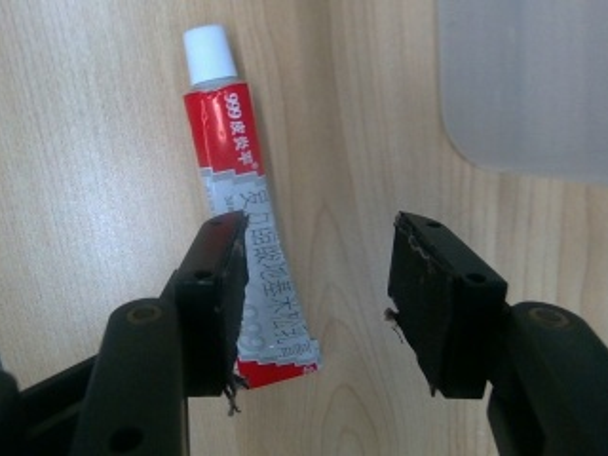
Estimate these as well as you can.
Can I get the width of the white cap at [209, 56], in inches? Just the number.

0.5

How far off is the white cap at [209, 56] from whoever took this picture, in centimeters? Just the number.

12.6

